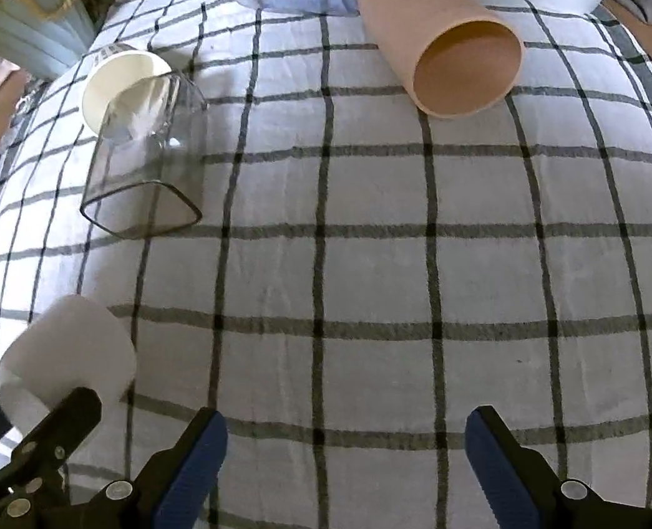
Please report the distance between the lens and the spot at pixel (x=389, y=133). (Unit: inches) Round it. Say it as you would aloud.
Eight inches
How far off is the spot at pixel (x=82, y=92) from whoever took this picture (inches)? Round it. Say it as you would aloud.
Eight inches
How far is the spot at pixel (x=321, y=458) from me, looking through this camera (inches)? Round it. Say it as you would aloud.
Six inches
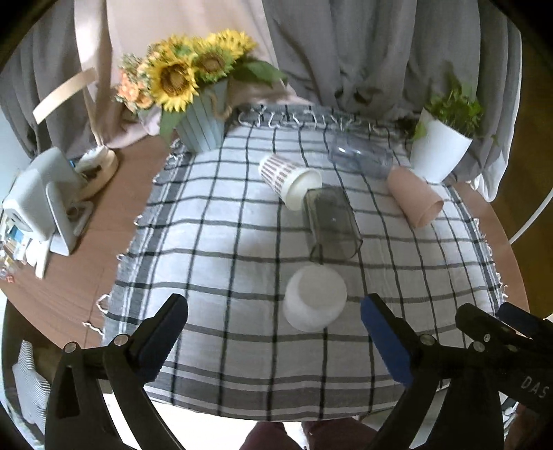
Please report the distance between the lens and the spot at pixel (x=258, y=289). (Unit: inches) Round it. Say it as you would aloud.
Ten inches
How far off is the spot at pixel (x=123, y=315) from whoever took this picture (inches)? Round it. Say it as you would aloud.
Nine inches
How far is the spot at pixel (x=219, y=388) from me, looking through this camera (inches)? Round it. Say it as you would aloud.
Seven inches
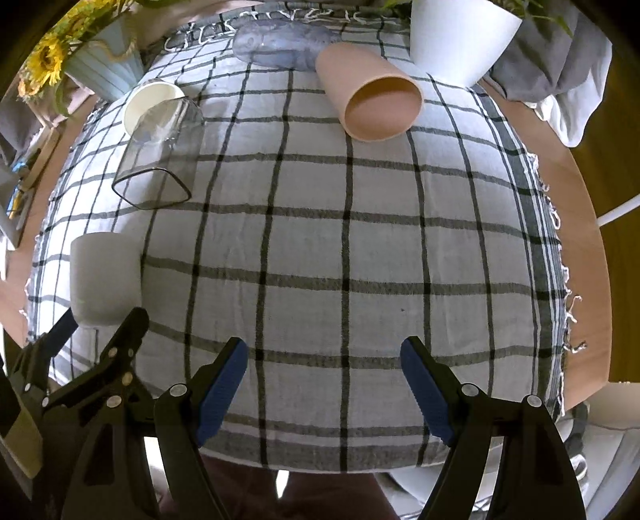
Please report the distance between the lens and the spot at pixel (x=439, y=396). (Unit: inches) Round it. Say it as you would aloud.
Three inches
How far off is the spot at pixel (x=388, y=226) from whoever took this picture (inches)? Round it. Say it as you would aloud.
Seven inches
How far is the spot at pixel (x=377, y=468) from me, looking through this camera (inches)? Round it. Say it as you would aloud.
Five inches
